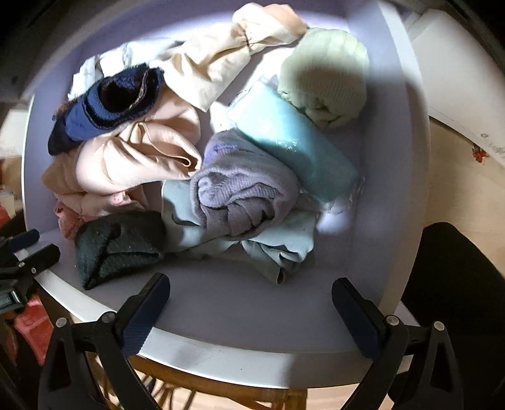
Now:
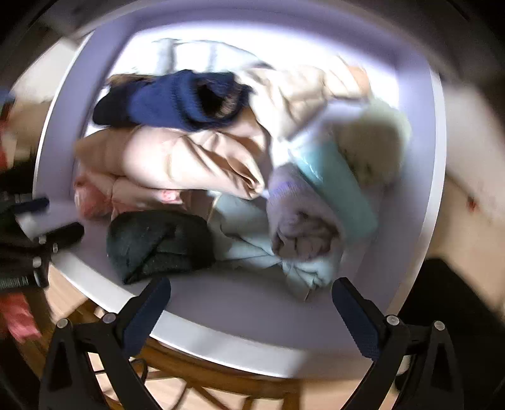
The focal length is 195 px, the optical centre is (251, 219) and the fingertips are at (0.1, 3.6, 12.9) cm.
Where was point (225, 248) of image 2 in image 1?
[180, 237]
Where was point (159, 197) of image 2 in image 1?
[112, 202]
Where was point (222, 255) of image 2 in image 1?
[178, 246]
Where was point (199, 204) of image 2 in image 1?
[154, 198]
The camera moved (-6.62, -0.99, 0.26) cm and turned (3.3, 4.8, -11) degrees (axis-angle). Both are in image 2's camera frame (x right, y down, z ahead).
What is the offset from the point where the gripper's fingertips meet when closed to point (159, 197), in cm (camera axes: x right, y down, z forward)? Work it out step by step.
Match in image 1: (112, 202)
Lens distortion: too large to triangulate
Depth by eye ≈ 16.5 cm
Right of the camera ≈ -8.6 cm
Down from the camera ≈ -2.0 cm
From the fingertips = (right, down, depth) - fingertips = (-8.6, -2.0, 16.5) - (0.1, 3.6, 12.9) = (-8.7, -5.6, 3.6) cm
Between the fingers? no
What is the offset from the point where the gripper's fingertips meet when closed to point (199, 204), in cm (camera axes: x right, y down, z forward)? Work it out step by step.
Match in image 1: (154, 198)
Lens distortion: too large to triangulate
Depth by eye ≈ 18.5 cm
Right of the camera ≈ -5.1 cm
Down from the camera ≈ -1.5 cm
From the fingertips = (right, down, depth) - fingertips = (-5.1, -1.5, 18.5) - (0.1, 3.6, 12.9) = (-5.2, -5.1, 5.6) cm
Between the fingers? no
